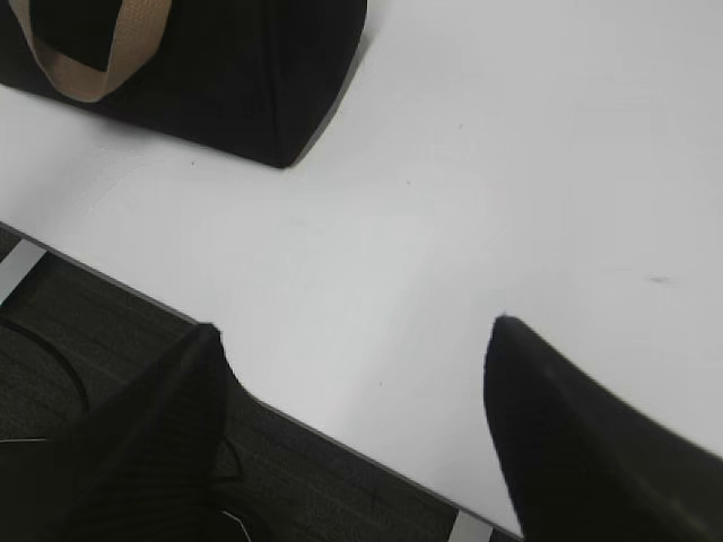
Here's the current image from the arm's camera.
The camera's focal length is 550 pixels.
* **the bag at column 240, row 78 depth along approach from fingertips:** 9.5 inches.
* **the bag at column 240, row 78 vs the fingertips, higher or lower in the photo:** Higher.
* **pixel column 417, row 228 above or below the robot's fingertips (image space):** Above.
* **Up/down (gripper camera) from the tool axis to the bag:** Up.
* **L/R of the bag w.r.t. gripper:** Left.
